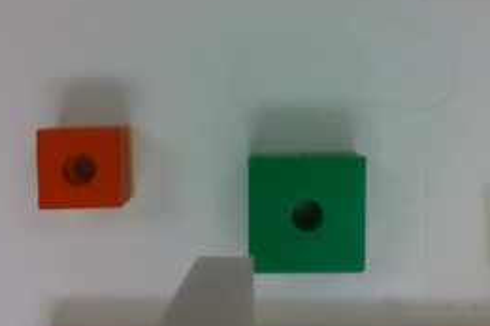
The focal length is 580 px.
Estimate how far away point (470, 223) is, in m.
0.302
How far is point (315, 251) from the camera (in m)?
0.270
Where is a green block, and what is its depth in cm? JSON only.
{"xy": [306, 198], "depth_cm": 27.1}
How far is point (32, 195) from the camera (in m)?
0.293
